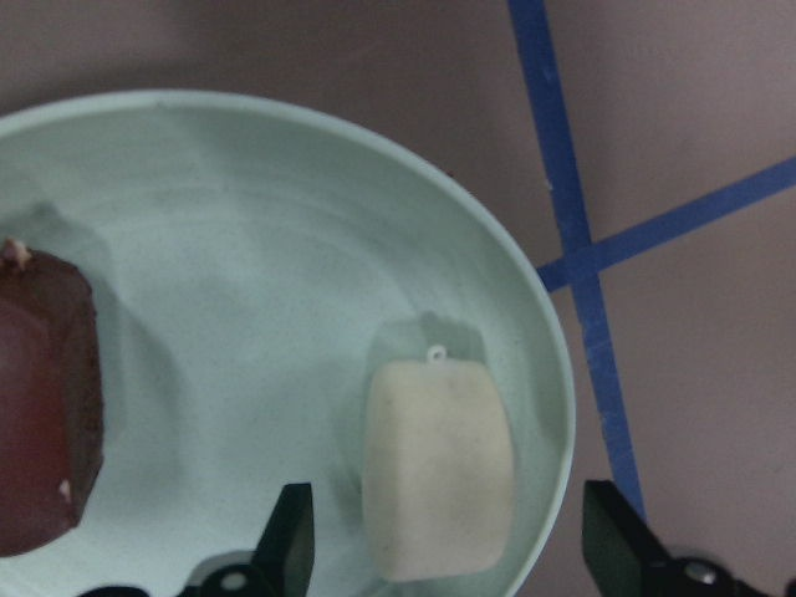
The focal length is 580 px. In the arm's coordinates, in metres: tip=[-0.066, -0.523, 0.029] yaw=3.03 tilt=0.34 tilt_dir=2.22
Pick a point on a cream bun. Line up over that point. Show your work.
Cream bun: pixel (437, 470)
Spot straight below the gripper: (445, 506)
Offset right in the picture ≈ -0.005 m
Offset up in the picture ≈ 0.019 m
Picture right, in the arm's axes = (cos(yaw), sin(yaw)) = (cos(3.03), sin(3.03)) = (-0.994, 0.111)
Picture up, in the arm's axes = (-sin(yaw), cos(yaw)) = (-0.111, -0.994)
Move = offset right * picture right + offset up * picture up = -0.005 * (-0.994, 0.111) + 0.019 * (-0.111, -0.994) = (0.003, -0.019) m
New position = tip + move = (-0.066, -0.523) + (0.003, -0.019) = (-0.063, -0.542) m
Length of the move = sqrt(0.003^2 + (-0.019)^2) = 0.019 m
Lined up before the move (within 0.02 m)? 0.019 < 0.02, so yes
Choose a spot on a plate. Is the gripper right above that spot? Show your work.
Plate: pixel (249, 223)
Spot straight below the gripper: (445, 506)
Offset right in the picture ≈ -0.046 m
Offset up in the picture ≈ 0.078 m
Picture right, in the arm's axes = (cos(yaw), sin(yaw)) = (cos(3.03), sin(3.03)) = (-0.994, 0.111)
Picture up, in the arm's axes = (-sin(yaw), cos(yaw)) = (-0.111, -0.994)
Move = offset right * picture right + offset up * picture up = -0.046 * (-0.994, 0.111) + 0.078 * (-0.111, -0.994) = (0.037, -0.083) m
New position = tip + move = (-0.066, -0.523) + (0.037, -0.083) = (-0.029, -0.606) m
Length of the move = sqrt(0.037^2 + (-0.083)^2) = 0.091 m
Lined up (within 0.02 m)? 0.091 >= 0.02, so no
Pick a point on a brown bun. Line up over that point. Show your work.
Brown bun: pixel (44, 399)
Spot straight below the gripper: (445, 506)
Offset right in the picture ≈ -0.088 m
Offset up in the picture ≈ 0.051 m
Picture right, in the arm's axes = (cos(yaw), sin(yaw)) = (cos(3.03), sin(3.03)) = (-0.994, 0.111)
Picture up, in the arm's axes = (-sin(yaw), cos(yaw)) = (-0.111, -0.994)
Move = offset right * picture right + offset up * picture up = -0.088 * (-0.994, 0.111) + 0.051 * (-0.111, -0.994) = (0.082, -0.060) m
New position = tip + move = (-0.066, -0.523) + (0.082, -0.060) = (0.016, -0.583) m
Length of the move = sqrt(0.082^2 + (-0.060)^2) = 0.102 m
Lined up before the move (within 0.02 m)? 0.102 >= 0.02, so no
